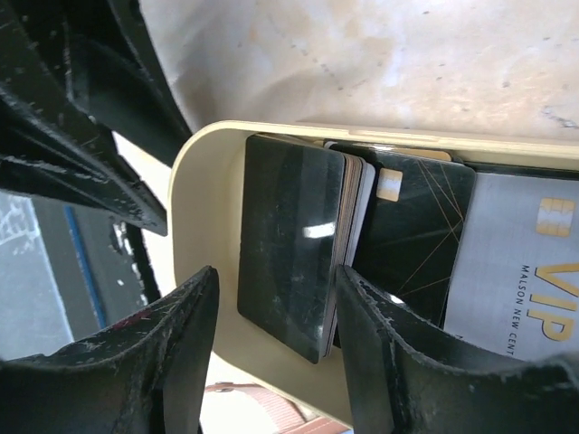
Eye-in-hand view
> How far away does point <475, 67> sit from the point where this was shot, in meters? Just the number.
0.130
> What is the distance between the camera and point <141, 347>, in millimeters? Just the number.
74
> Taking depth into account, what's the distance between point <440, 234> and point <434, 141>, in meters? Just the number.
0.034
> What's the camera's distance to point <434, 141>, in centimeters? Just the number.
11.1
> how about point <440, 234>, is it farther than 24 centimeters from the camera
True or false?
false
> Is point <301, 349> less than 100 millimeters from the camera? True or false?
false
